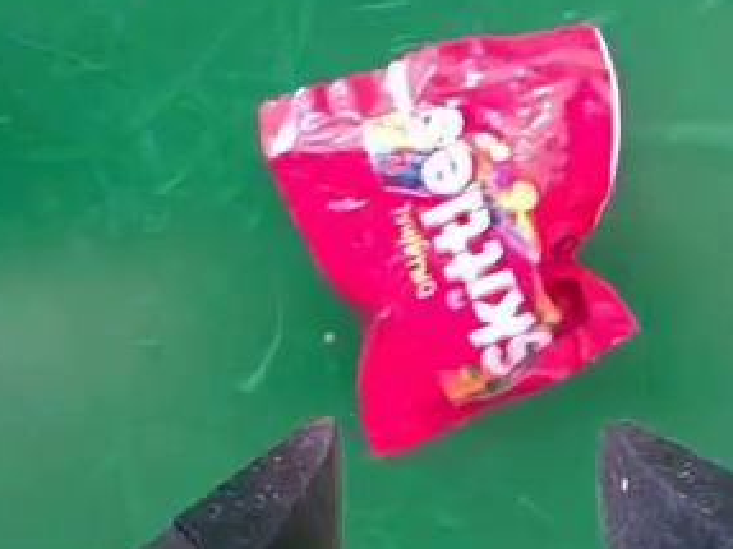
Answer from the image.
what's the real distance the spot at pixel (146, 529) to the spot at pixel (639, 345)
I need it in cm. 12.2 cm
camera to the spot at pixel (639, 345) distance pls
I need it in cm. 18.2 cm from the camera.
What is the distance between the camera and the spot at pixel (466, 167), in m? 0.151 m, roughly.
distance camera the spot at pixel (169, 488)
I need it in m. I'd estimate 0.194 m.
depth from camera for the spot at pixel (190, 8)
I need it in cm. It's 18.0 cm away.
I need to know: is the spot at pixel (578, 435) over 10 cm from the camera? Yep.
